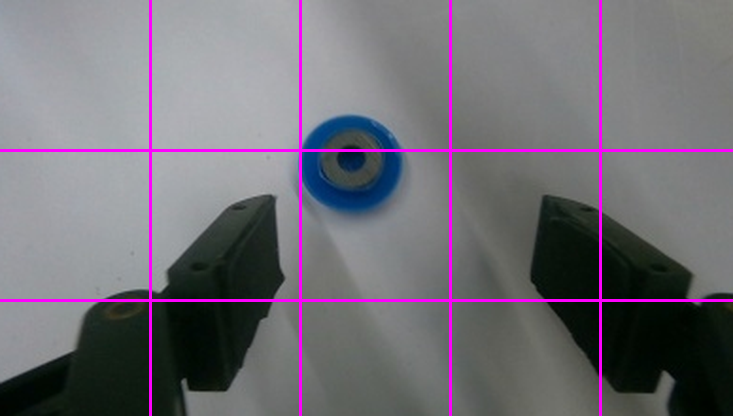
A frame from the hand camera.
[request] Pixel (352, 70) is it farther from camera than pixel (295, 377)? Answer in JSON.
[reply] {"answer": true}
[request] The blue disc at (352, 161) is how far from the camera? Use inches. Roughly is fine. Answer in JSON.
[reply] {"answer_in": 5}
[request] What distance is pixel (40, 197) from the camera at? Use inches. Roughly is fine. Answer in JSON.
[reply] {"answer_in": 5}
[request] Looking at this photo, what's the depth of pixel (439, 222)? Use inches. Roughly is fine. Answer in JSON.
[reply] {"answer_in": 5}
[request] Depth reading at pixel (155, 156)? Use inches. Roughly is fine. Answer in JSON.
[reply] {"answer_in": 5}
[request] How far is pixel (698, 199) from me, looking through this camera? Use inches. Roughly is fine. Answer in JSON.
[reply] {"answer_in": 5}
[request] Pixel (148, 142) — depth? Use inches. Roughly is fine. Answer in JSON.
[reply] {"answer_in": 5}
